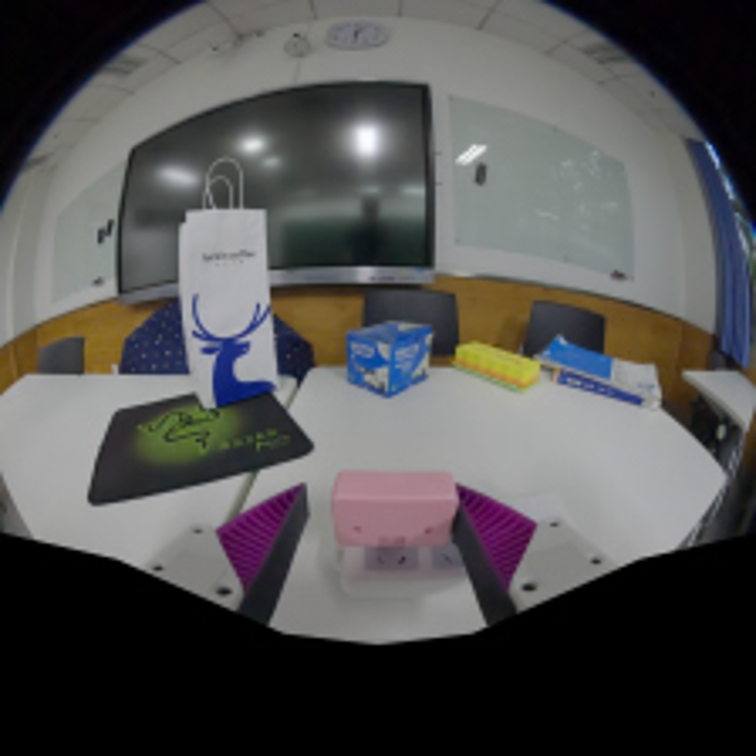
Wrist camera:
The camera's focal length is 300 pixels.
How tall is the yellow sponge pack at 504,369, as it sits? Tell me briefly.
It's 4.4 cm tall.
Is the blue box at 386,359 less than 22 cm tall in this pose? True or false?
true
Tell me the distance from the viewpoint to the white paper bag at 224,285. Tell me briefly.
I'd estimate 35.3 cm.
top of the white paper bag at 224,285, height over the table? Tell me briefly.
Its top is 27.3 cm up.
